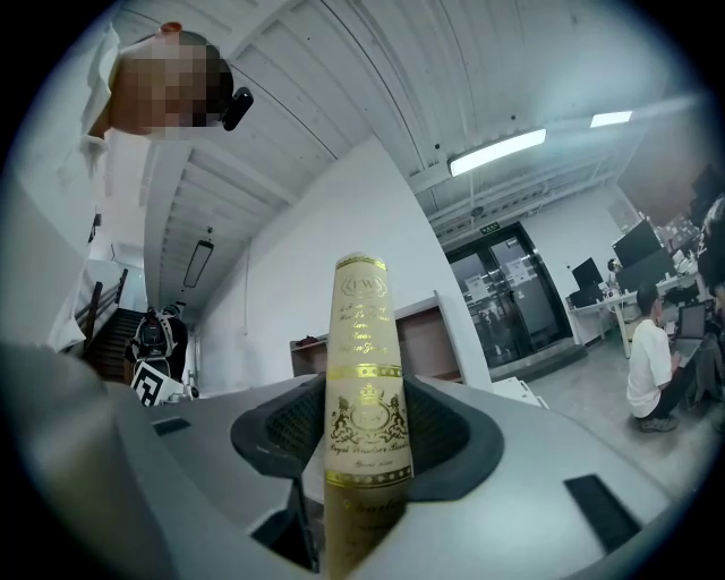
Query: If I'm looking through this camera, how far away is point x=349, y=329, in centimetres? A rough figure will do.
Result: 10
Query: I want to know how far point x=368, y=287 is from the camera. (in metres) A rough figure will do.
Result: 0.11
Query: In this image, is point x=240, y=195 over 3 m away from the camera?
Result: No
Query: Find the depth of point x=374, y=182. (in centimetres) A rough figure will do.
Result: 108
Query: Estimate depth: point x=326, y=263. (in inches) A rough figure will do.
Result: 44
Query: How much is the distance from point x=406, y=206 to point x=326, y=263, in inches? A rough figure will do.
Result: 24
